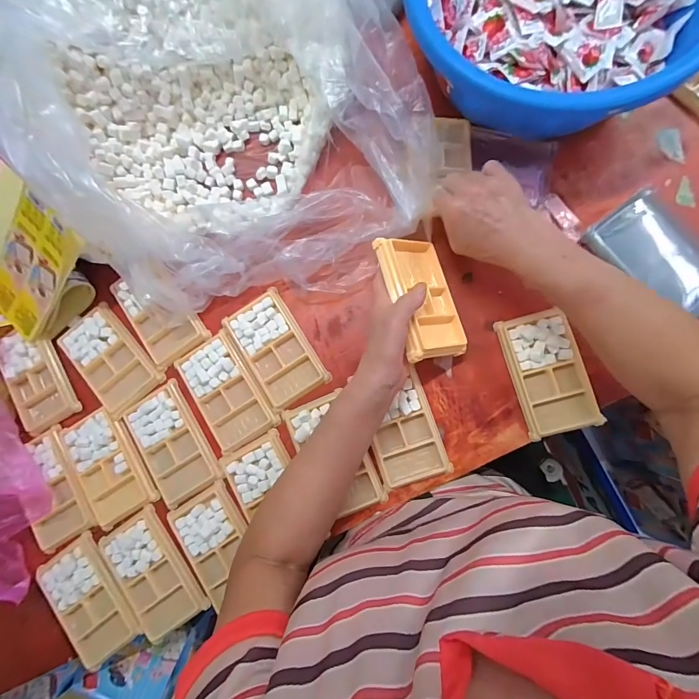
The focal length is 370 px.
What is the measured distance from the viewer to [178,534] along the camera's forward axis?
44.0 cm

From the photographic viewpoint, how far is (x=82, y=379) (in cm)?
48.0

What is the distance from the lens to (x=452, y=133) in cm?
45.2

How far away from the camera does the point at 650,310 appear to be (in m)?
0.312

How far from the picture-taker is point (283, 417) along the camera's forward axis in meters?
0.452

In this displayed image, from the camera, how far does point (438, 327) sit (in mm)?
422

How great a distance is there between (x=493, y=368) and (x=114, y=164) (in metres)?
0.535

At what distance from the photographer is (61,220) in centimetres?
40.1

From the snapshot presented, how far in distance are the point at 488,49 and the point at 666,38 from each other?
0.194m

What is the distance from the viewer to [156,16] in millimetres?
431

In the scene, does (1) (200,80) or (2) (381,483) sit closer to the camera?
(2) (381,483)

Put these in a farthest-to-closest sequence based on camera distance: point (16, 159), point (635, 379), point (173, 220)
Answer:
point (173, 220)
point (16, 159)
point (635, 379)

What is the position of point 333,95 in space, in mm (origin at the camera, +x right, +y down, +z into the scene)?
(-18, -284, 416)

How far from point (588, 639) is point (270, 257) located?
0.431 metres

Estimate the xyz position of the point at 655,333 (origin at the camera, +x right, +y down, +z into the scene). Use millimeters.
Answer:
(255, -13, 309)

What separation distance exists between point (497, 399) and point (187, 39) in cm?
55.2

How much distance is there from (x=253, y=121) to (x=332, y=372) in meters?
0.349

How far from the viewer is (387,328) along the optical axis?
34.8 centimetres

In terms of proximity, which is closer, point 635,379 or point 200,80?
point 635,379

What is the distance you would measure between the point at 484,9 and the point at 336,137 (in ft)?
0.680

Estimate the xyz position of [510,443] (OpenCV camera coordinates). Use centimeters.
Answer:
(18.3, 10.7, 42.4)

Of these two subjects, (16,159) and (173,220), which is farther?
(173,220)

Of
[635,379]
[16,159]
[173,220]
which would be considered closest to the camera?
[635,379]
